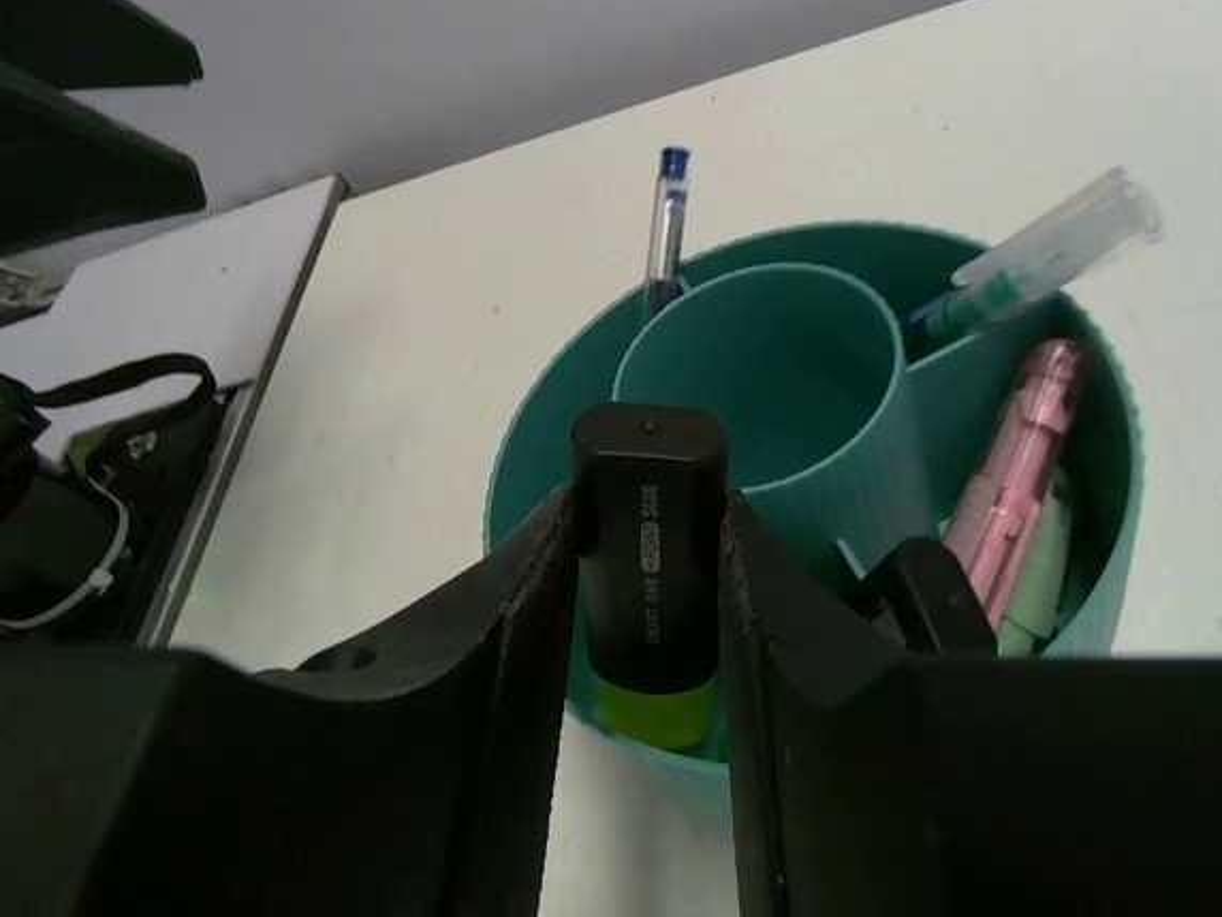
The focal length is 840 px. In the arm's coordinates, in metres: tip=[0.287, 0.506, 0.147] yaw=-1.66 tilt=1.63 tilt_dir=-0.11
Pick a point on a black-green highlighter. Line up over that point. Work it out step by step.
Black-green highlighter: pixel (648, 458)
Where the gripper would land: (648, 510)
Gap right in the image ~ 0.008 m
Gap up in the image ~ -0.007 m (measured in the arm's xy plane; from this camera angle, the point appears above the landing spot)
Image right, in the arm's axes = (cos(yaw), sin(yaw)) = (cos(-1.66), sin(-1.66)) = (-0.089, -0.996)
Image up, in the arm's axes = (-sin(yaw), cos(yaw)) = (0.996, -0.089)
Move = gap right * image right + gap up * image up = 0.008 * (-0.089, -0.996) + (-0.007) * (0.996, -0.089) = (-0.008, -0.007) m
New position = tip + move = (0.287, 0.506) + (-0.008, -0.007) = (0.279, 0.499) m
Length of the move = sqrt((-0.008)**2 + (-0.007)**2) = 0.011 m
Already lined up (within 0.02 m)? 0.011 < 0.02, so yes
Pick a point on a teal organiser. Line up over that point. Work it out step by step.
Teal organiser: pixel (951, 394)
Where the gripper would land: (648, 510)
Gap right in the image ~ 0.061 m
Gap up in the image ~ 0.052 m
Image right, in the arm's axes = (cos(yaw), sin(yaw)) = (cos(-1.66), sin(-1.66)) = (-0.089, -0.996)
Image up, in the arm's axes = (-sin(yaw), cos(yaw)) = (0.996, -0.089)
Move = gap right * image right + gap up * image up = 0.061 * (-0.089, -0.996) + 0.052 * (0.996, -0.089) = (0.046, -0.065) m
New position = tip + move = (0.287, 0.506) + (0.046, -0.065) = (0.333, 0.441) m
Length of the move = sqrt(0.046**2 + (-0.065)**2) = 0.080 m
Already lined up (within 0.02 m)? 0.080 >= 0.02, so no
